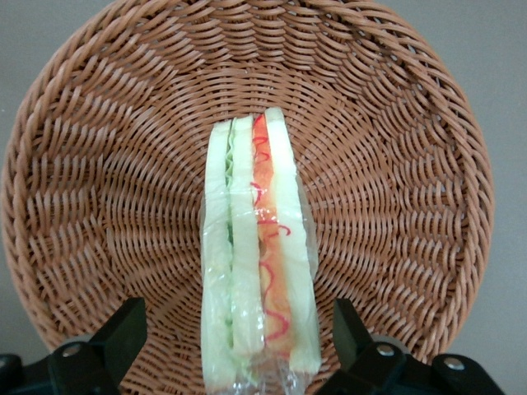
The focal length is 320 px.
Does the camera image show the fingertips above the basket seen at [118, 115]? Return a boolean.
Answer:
False.
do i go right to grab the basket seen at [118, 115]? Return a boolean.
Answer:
False
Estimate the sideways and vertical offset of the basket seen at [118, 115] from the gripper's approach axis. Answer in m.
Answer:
0.087 m to the left, 0.101 m up.
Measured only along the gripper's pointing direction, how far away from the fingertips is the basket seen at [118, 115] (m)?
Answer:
~0.068 m.
